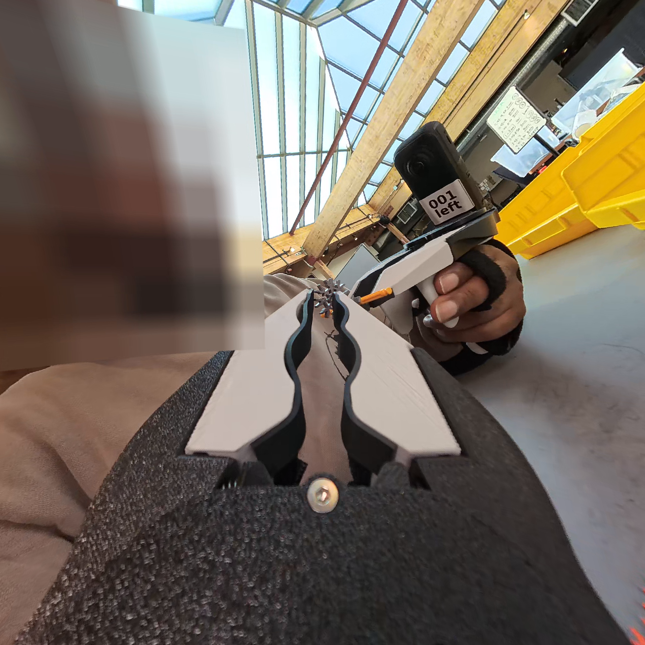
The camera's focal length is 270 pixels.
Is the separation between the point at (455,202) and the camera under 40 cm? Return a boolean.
true

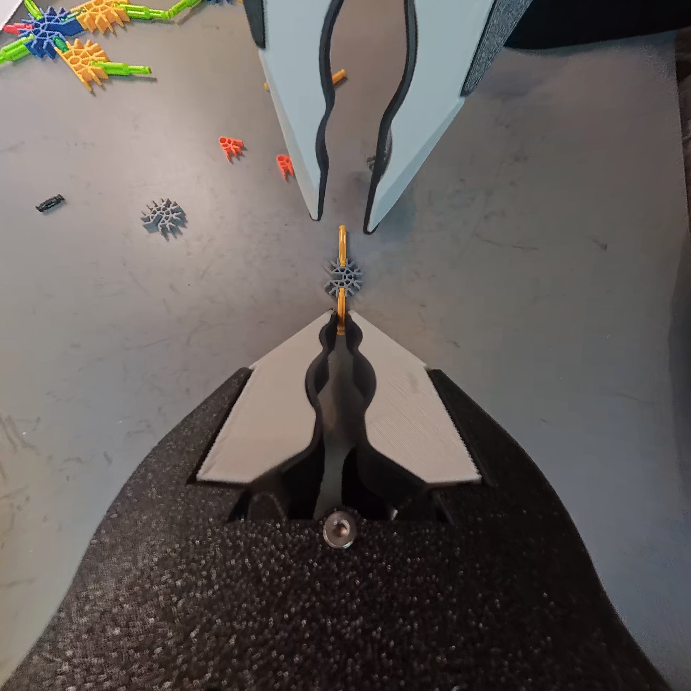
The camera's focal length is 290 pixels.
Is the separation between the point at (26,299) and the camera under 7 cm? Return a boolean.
false

